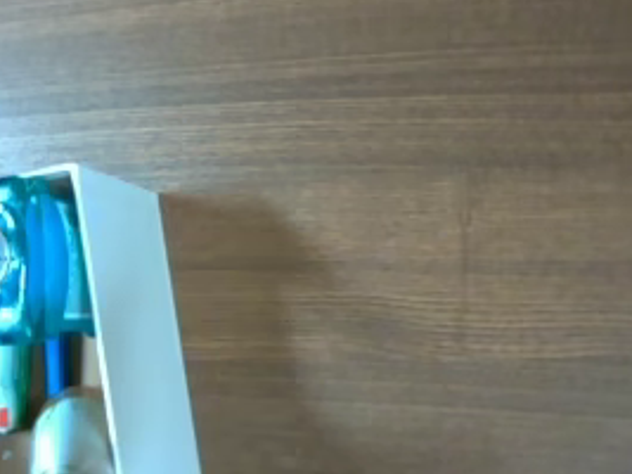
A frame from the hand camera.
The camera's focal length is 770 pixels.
What's the length of the vector from point 481,41 to point 429,423, in centimeters?
=> 21.5
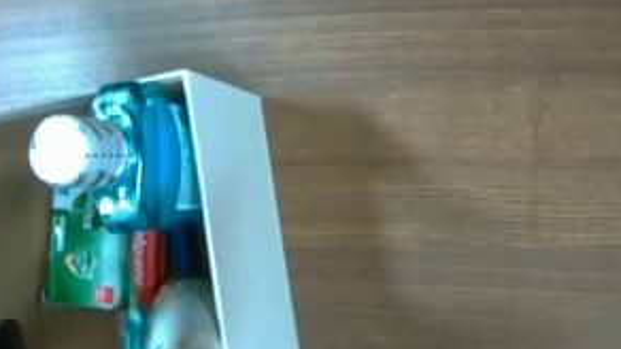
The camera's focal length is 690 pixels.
What's the length of the vector from point 560,96 to point 230,292, in centimeters?
=> 22.5
